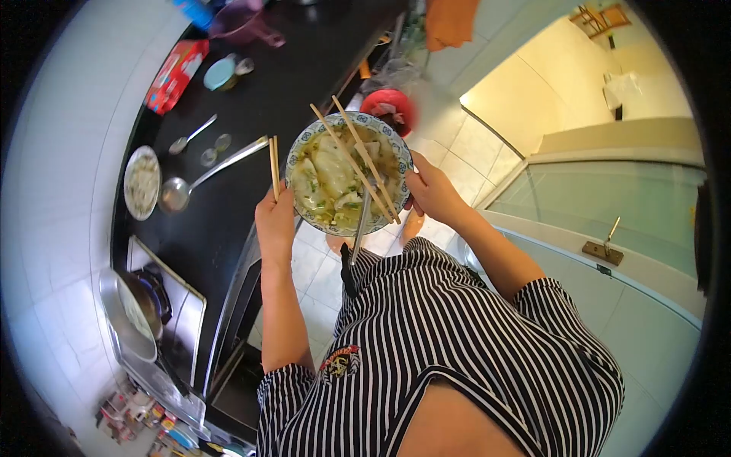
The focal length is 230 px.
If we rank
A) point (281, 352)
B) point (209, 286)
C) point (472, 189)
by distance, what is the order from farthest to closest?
point (472, 189)
point (209, 286)
point (281, 352)

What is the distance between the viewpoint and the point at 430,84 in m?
0.954

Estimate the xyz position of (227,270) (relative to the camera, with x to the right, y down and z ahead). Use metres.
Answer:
(-0.336, 0.091, 0.542)

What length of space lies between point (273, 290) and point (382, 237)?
41.35 inches

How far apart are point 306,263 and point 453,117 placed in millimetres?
1213

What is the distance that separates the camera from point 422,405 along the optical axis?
0.155 meters

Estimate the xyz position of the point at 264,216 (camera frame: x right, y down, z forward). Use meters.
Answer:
(-0.131, -0.027, 0.317)

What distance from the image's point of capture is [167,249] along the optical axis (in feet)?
1.710

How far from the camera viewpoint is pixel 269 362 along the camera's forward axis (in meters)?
0.313

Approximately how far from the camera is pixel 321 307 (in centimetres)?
139.4

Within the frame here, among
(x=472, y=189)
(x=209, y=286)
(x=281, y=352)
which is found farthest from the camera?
(x=472, y=189)

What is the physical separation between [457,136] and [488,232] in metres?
1.099

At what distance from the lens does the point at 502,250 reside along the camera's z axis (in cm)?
30.6

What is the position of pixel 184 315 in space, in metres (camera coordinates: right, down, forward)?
(-0.544, 0.253, 0.563)

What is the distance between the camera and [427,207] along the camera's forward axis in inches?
13.32

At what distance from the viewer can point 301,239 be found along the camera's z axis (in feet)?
4.357

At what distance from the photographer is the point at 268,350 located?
1.041 feet

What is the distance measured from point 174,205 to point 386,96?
3.243 ft

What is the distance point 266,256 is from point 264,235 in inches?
1.18

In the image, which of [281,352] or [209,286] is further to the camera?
[209,286]

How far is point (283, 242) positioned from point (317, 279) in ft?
3.574
